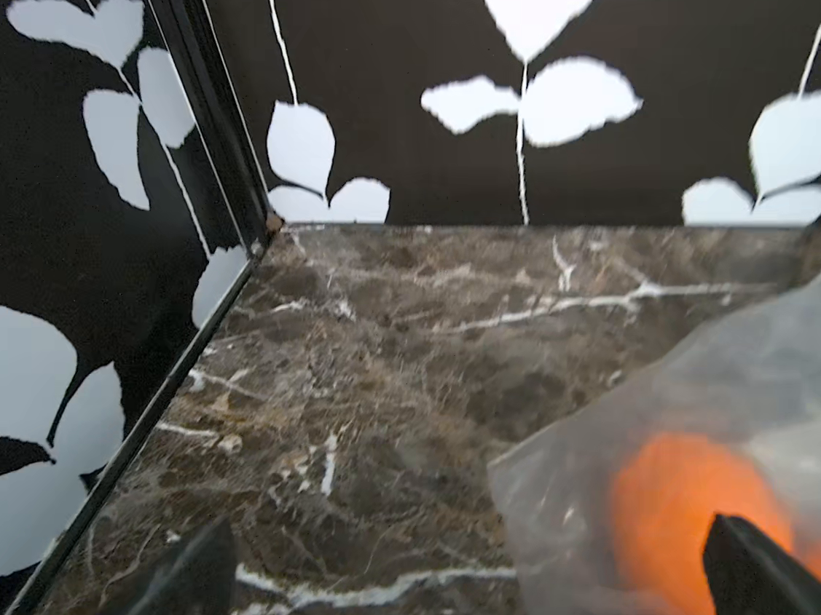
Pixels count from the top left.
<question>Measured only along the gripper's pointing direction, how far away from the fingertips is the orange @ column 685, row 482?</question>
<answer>93 mm.</answer>
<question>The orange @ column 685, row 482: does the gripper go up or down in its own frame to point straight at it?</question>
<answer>Down.</answer>
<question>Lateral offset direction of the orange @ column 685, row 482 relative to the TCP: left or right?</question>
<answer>Right.</answer>
